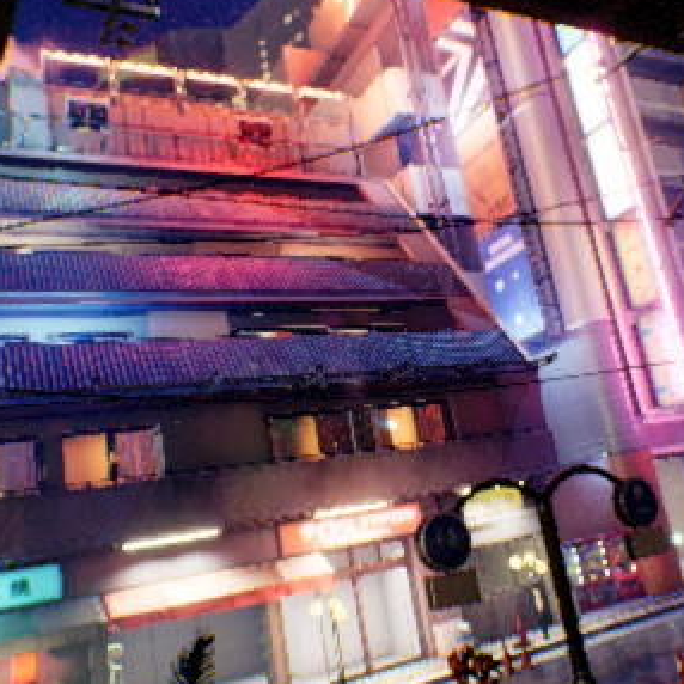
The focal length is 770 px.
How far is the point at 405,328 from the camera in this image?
25042 millimetres

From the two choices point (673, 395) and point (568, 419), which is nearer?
point (673, 395)

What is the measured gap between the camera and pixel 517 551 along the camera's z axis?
2328 centimetres

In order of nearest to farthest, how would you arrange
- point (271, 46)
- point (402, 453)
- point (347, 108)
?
point (402, 453) < point (347, 108) < point (271, 46)

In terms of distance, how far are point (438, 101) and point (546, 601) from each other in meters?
21.0

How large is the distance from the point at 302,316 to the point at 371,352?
3248mm

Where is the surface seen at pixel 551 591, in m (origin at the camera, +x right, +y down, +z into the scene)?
(6.14, 7.22, 21.84)

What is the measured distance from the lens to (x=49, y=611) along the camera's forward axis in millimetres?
16531

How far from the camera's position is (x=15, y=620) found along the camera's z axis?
640 inches

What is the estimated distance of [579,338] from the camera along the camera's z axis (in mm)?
26051

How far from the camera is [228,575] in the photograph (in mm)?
18203

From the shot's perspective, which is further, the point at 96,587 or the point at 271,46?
the point at 271,46

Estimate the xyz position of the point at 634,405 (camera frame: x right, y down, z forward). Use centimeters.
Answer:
(995, 212, 2505)

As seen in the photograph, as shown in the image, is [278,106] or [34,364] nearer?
[34,364]

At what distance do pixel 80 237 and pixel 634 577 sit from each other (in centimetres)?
2027

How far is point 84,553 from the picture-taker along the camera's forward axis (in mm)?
17303

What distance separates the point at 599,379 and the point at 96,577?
16740mm

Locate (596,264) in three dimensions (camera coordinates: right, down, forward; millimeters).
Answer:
(9109, -2770, 26374)

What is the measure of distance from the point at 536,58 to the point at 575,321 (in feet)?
34.2

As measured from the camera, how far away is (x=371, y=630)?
22.8 metres

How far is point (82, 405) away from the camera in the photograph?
58.1ft

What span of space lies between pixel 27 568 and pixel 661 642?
14.1m

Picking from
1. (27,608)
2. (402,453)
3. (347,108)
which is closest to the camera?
(27,608)
